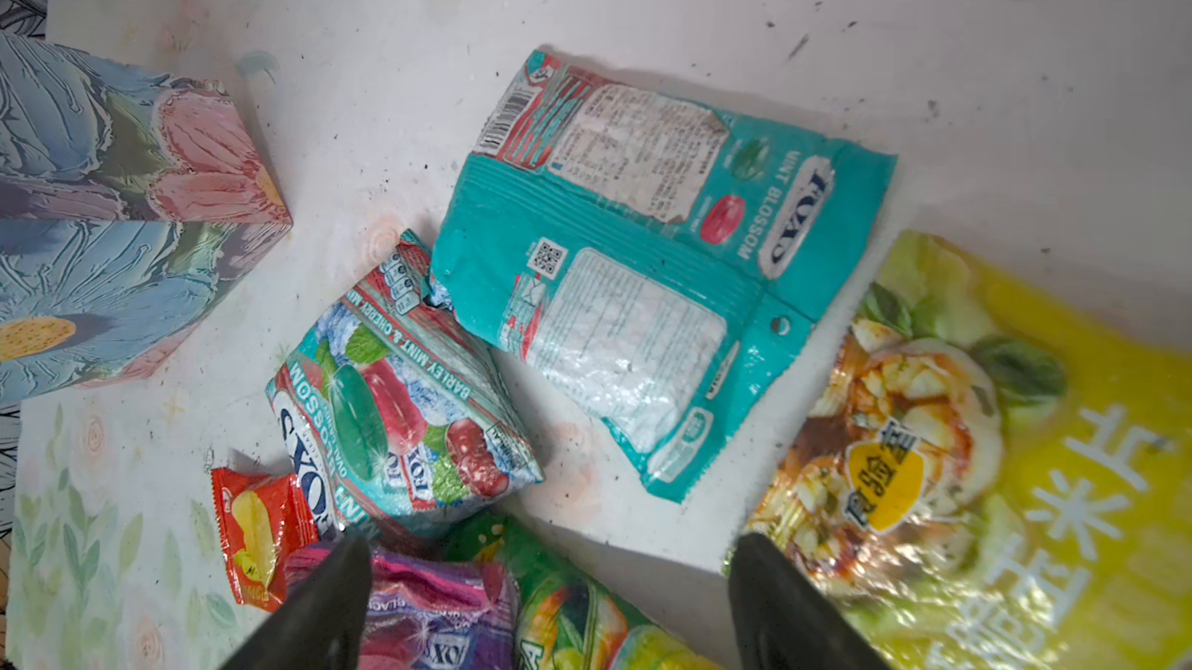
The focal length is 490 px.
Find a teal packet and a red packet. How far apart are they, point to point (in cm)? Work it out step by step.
Teal packet: at (655, 237), depth ~ 17.3 cm
Red packet: at (264, 512), depth ~ 28.4 cm
Offset across the image ~ 24.6 cm
Depth offset = 28.4 - 17.3 = 11.1 cm
Total distance = sqrt(offset across the image**2 + depth offset**2) = sqrt(24.6**2 + 11.1**2) = 27.0 cm
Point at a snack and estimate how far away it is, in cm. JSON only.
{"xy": [1017, 497], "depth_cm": 12.5}
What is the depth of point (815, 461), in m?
0.16
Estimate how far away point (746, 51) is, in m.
0.19
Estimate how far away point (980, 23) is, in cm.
15.9
